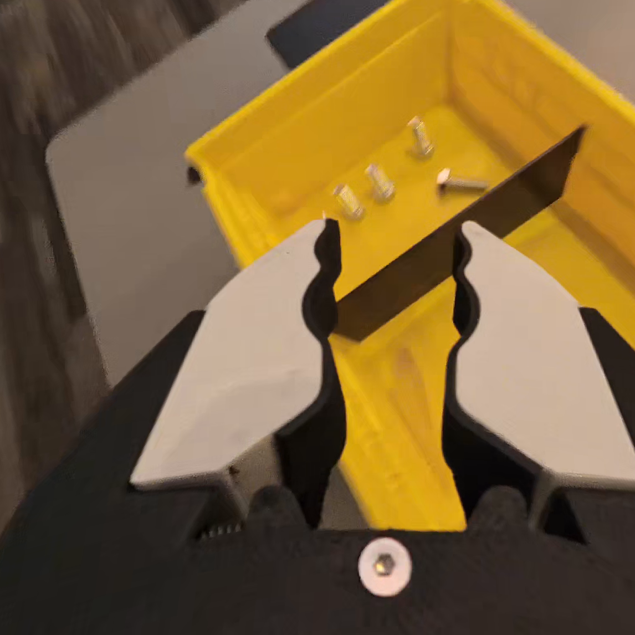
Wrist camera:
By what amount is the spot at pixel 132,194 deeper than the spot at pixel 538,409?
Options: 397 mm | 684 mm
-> 397 mm
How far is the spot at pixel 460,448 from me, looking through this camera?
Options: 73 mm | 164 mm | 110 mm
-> 73 mm
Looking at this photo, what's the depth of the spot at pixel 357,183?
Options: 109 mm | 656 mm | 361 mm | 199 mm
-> 361 mm
